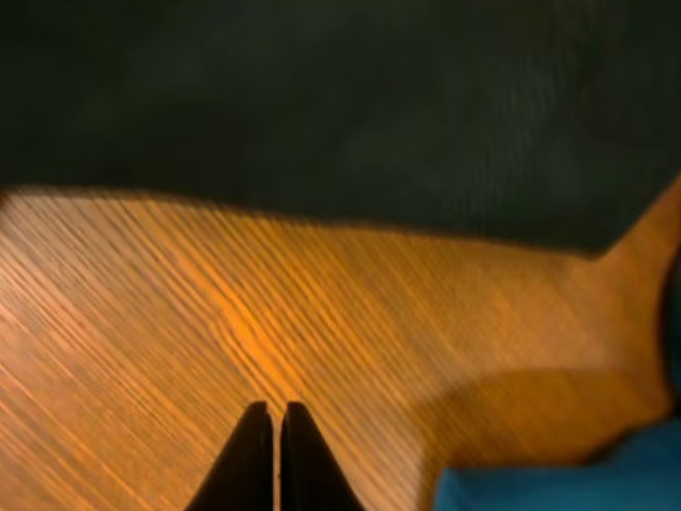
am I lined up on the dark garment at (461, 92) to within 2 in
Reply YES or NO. NO
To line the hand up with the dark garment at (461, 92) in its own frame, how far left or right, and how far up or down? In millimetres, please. Right 35 mm, then up 55 mm
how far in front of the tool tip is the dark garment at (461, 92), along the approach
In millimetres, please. Approx. 30 mm
